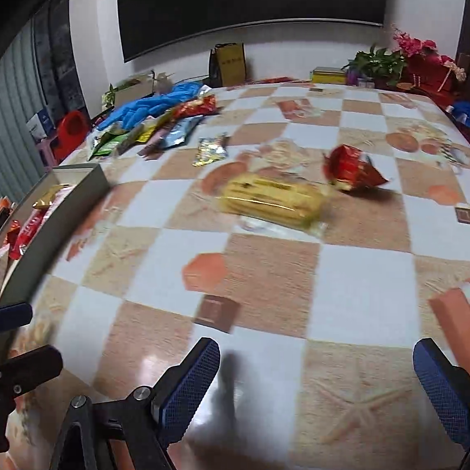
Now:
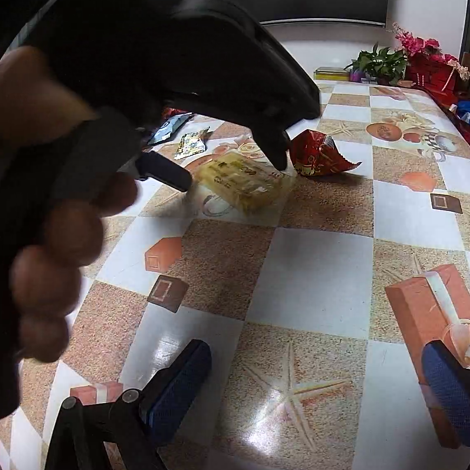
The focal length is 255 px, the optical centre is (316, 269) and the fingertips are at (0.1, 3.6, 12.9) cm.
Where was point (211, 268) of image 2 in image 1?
[262, 286]
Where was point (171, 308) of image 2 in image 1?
[224, 329]
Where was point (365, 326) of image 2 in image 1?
[416, 336]
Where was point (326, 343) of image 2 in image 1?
[385, 354]
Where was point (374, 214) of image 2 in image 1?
[409, 229]
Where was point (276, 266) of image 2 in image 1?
[328, 283]
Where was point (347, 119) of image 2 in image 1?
[364, 128]
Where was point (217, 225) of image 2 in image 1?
[259, 241]
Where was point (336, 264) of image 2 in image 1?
[383, 280]
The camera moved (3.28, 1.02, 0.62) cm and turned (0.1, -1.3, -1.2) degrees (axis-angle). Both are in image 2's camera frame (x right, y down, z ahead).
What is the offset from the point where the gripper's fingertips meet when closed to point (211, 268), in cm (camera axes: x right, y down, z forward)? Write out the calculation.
Match in image 1: (262, 286)
Lens distortion: too large to triangulate
Depth by eye ≈ 14.0 cm
Right of the camera ≈ -6.1 cm
Down from the camera ≈ -0.1 cm
From the fingertips = (right, down, depth) - fingertips = (-6.1, -0.1, 14.0) - (0.1, 3.6, 12.9) = (-6.2, -3.7, 1.1) cm
Would closing now pinch that exact spot? no
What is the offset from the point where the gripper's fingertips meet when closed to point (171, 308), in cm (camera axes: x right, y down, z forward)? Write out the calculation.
Match in image 1: (224, 329)
Lens distortion: too large to triangulate
Depth by eye ≈ 12.4 cm
Right of the camera ≈ -8.0 cm
Down from the camera ≈ 2.2 cm
From the fingertips = (right, down, depth) - fingertips = (-8.0, 2.2, 12.4) - (0.1, 3.6, 12.9) = (-8.1, -1.4, -0.5) cm
Would closing now pinch that exact spot? no
